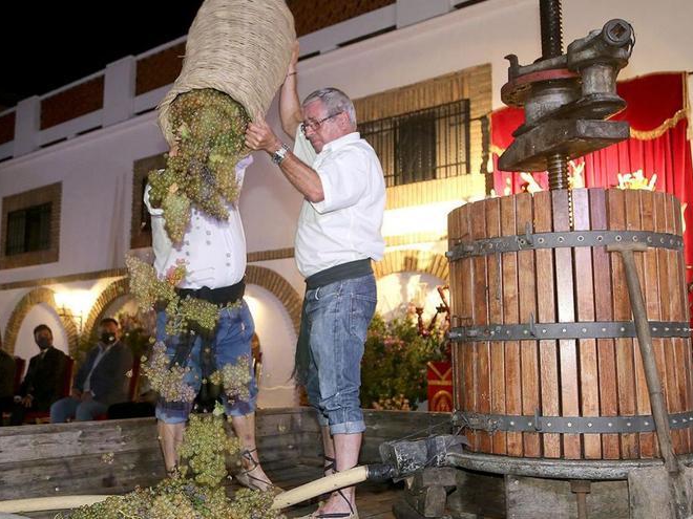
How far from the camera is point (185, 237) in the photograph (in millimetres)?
3297

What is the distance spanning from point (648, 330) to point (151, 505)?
1712mm

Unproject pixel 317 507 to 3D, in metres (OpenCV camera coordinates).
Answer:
(-0.12, 0.99, 3.04)

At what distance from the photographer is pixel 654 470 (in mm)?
2445

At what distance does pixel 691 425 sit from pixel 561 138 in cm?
116

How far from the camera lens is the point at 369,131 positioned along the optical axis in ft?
30.7

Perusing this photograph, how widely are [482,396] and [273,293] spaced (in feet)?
24.1

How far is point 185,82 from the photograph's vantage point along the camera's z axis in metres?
2.60

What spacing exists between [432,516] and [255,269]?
7.73 m

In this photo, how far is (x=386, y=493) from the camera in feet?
11.8

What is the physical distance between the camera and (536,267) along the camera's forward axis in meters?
2.73

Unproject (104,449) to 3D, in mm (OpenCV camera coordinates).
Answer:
(-1172, 920, 3661)

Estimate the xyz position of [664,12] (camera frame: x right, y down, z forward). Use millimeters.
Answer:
(2978, -2326, 7246)

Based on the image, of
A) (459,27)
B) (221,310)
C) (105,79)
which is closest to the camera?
(221,310)

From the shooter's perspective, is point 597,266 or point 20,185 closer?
point 597,266

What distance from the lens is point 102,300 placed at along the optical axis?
482 inches

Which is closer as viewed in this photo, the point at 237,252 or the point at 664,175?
the point at 237,252

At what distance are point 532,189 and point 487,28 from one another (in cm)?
217

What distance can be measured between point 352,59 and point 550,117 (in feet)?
22.6

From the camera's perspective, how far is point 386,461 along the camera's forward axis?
277 centimetres

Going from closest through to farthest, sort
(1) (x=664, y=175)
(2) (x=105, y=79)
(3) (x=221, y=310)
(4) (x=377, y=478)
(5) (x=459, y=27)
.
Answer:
(4) (x=377, y=478) < (3) (x=221, y=310) < (1) (x=664, y=175) < (5) (x=459, y=27) < (2) (x=105, y=79)

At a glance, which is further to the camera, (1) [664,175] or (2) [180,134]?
(1) [664,175]

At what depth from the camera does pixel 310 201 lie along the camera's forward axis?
2.86 m
